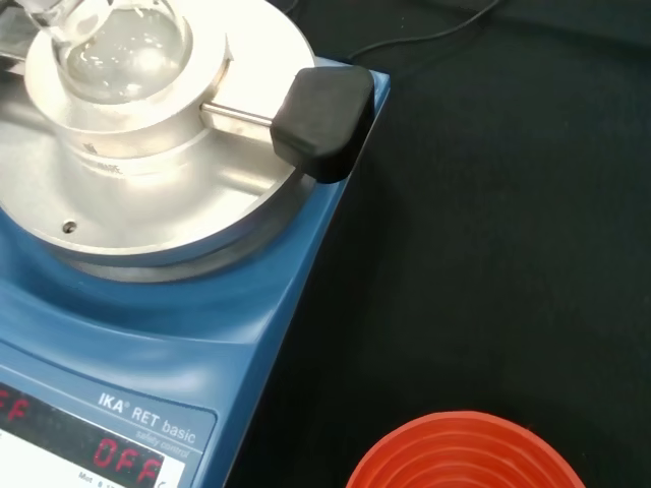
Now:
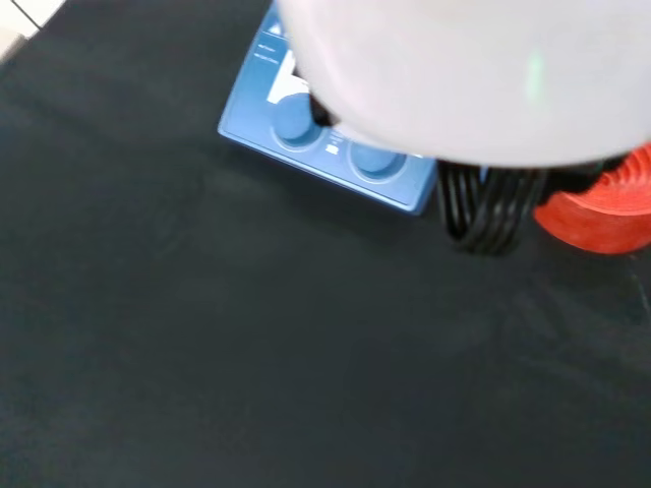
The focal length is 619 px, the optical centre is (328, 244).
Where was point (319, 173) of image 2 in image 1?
out of view
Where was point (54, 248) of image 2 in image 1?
out of view
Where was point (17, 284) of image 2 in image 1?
out of view
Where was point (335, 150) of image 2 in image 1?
out of view
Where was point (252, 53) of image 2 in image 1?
out of view
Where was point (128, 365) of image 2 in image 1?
out of view
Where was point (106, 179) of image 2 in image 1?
out of view
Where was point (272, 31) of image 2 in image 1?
out of view
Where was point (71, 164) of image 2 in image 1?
out of view
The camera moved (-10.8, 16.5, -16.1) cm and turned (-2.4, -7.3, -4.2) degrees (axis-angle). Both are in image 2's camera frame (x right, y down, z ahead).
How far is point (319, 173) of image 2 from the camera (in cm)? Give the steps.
Same point in image 1: out of view, so can't triangulate
Depth by eye: about 43.2 cm
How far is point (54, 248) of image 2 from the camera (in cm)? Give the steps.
Same point in image 1: out of view, so can't triangulate
Depth by eye: about 47.5 cm
